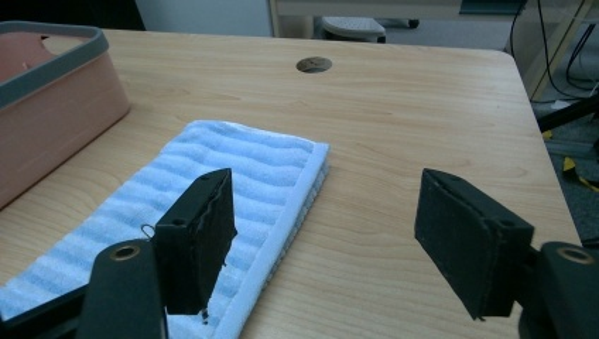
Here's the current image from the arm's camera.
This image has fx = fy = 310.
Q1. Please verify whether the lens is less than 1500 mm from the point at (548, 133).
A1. Yes

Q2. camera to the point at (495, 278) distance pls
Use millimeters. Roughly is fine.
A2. About 67 mm

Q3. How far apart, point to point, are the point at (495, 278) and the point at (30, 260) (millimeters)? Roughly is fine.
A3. About 291 mm

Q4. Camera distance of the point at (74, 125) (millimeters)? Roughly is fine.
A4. About 302 mm

